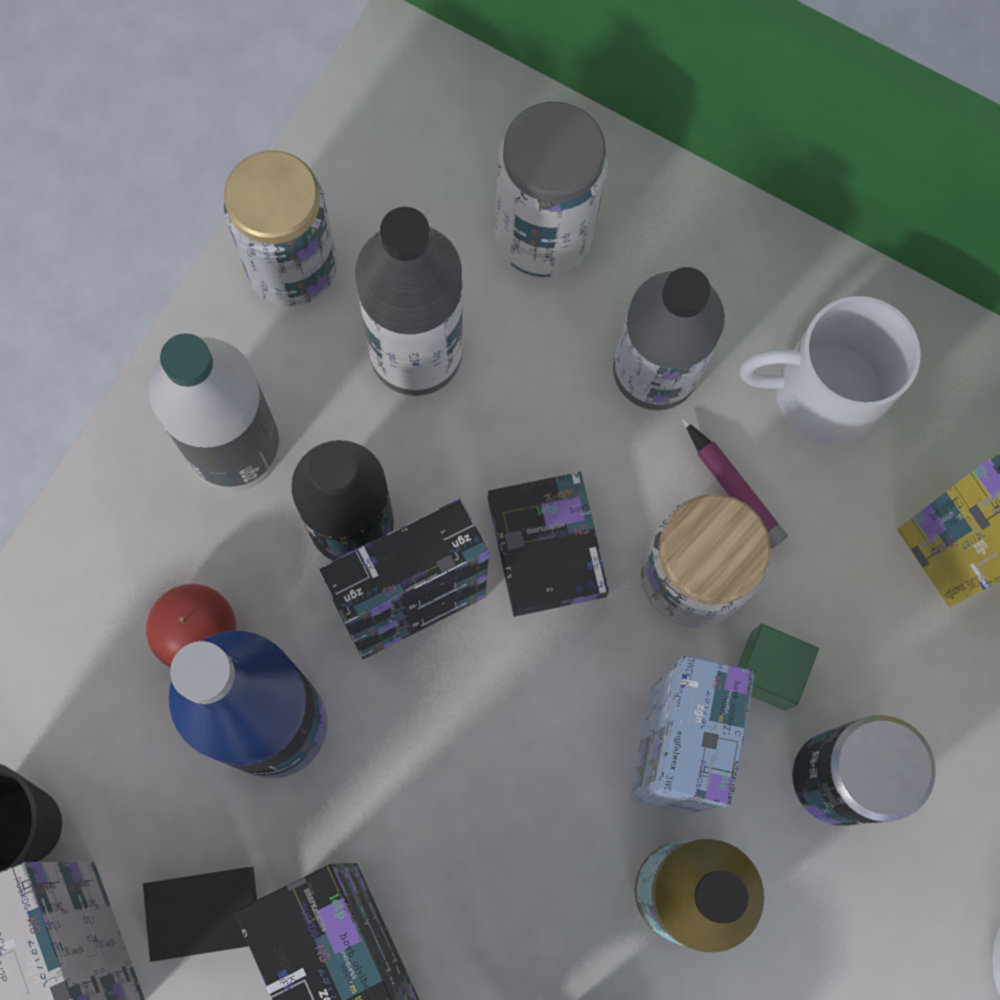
(1) Estimate the distance that separates the box at column 409, row 578 and the can at column 864, row 772.
Solution: approximately 0.309m
(2) Give me the range from the camera to the surface at column 546, row 160.
Solution: approximately 0.996m
(3) how far is it the bottle at column 215, row 412 to the surface at column 736, row 871
Solution: approximately 0.429m
(4) Taking 1.4m as the threshold, is the box at column 409, row 578 beyond it from the camera?
Solution: no
(5) Is the surface at column 273, row 58 nearer to the camera than the can at column 864, row 772, or the other way round?
Solution: the can at column 864, row 772
(6) Find the depth of the surface at column 561, row 2.
Solution: approximately 1.065m
(7) What's the distance to the bottle at column 215, row 412 from the camera position?
Solution: approximately 0.936m
